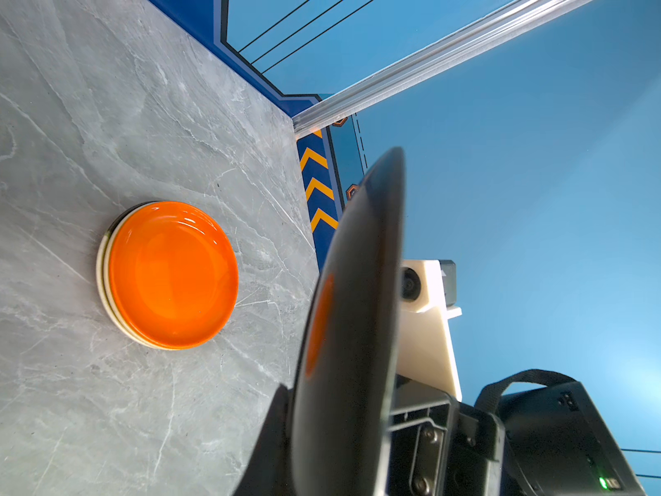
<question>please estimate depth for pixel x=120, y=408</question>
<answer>approx. 9.4 inches</answer>
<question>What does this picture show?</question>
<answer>It shows a stack of plates topped by an orange one on a grey marbled surface, seen past a dark robotic gripper with a blue background.</answer>
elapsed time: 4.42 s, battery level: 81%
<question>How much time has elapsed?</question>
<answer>The elapsed time is 4.42 s.</answer>
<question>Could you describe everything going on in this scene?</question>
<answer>A small stack of round plates, with a shiny orange one on top, rests on a grey marble-patterned surface. A dark gripper finger and other mechanical parts fill much of the middle and lower right. Behind them are blue walls or panels, with a strip of yellow-orange chevrons on dark blue.</answer>
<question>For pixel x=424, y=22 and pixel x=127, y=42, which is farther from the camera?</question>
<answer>pixel x=424, y=22</answer>
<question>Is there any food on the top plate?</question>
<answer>No, the top plate is empty.</answer>
